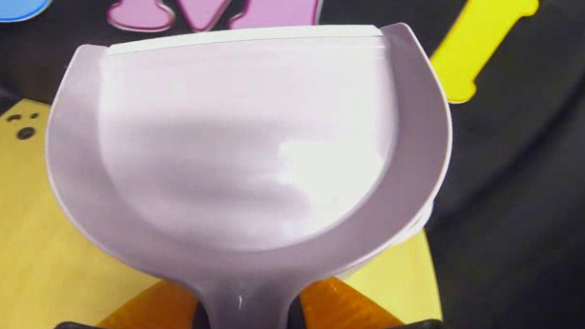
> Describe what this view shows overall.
A pale lilac dustpan fills the middle of the view, with its handle end near orange gripper fingers at the bottom. Behind it is a dark surface with colourful letter-like shapes along the top, in blue, pink-purple and yellow. A yellow area with a few dark marks shows on the left and below the dustpan.
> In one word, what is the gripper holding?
Dustpan
> Depth of the point near (17,235) from the viewer? I need it in m. Tell me briefly.
Close to 0.266 m.
> How far from the lilac dustpan near (247,149) is the point near (17,235)? I need it in m. Tell me briefly.
0.361 m or so.
> The spot at (64,247) or the spot at (83,123): which one is nearer the camera? Tell me briefly.
The spot at (83,123).
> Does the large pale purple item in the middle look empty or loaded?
It looks empty.
> depth of the spot at (68,118)
I need it in m. Tell me briefly.
0.133 m.
